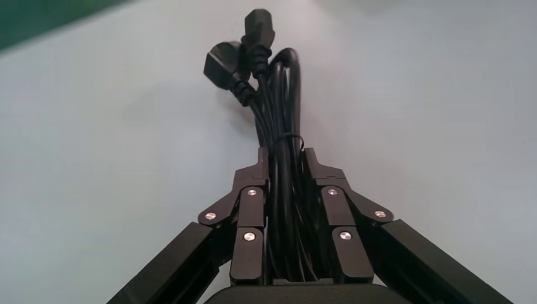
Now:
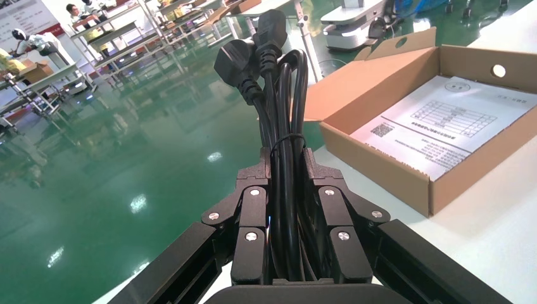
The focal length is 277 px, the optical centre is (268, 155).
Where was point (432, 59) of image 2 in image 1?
out of view
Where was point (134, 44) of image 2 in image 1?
out of view
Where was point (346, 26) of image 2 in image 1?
out of view
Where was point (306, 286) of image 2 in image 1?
on the gripper
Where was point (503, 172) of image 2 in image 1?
out of view
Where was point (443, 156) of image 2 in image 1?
out of view
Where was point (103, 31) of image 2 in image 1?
out of view
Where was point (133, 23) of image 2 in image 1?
out of view
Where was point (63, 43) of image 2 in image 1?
out of view
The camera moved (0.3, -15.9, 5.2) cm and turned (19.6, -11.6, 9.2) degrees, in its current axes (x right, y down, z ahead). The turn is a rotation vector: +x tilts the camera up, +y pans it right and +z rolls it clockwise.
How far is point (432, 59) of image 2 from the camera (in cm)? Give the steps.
Match in image 1: out of view, so can't triangulate
Estimated depth ≈ 41.7 cm
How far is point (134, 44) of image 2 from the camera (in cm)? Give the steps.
Match in image 1: out of view, so can't triangulate
Estimated depth ≈ 451.8 cm
